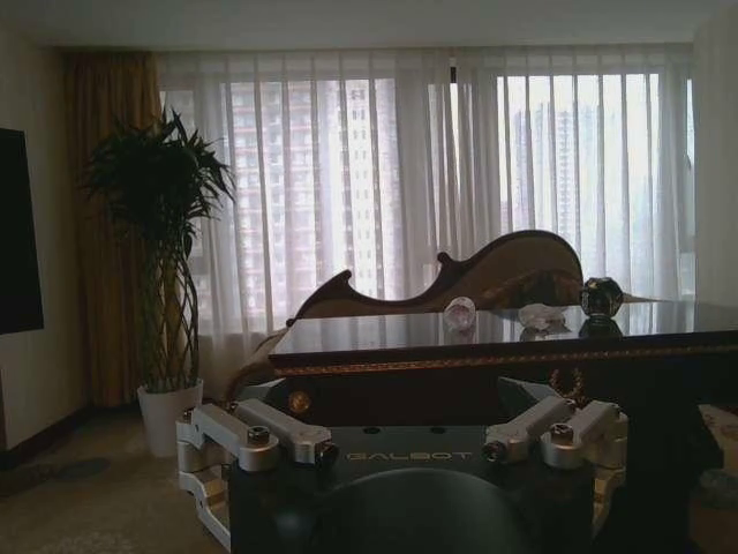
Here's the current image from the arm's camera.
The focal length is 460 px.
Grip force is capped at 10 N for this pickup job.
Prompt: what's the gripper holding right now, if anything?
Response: nothing

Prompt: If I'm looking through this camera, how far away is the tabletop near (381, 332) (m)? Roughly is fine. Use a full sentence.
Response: Looking through the camera, the tabletop near (381, 332) is about 1.1 metres away.

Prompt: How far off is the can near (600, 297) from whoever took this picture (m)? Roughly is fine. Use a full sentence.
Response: The can near (600, 297) appears at a camera distance of 1.1 metres.

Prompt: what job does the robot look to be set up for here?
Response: picking up items from a table

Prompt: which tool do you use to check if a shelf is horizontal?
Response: a spirit level

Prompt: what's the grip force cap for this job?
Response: 10 N

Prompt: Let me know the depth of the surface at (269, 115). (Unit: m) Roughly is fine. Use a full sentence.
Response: The distance from the camera to the surface at (269, 115) is 3.0 metres.

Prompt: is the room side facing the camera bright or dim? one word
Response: dim

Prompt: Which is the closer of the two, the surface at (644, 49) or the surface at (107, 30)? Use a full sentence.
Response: Between the surface at (107, 30) and the surface at (644, 49), the nearer to the camera turns out to be the surface at (107, 30).

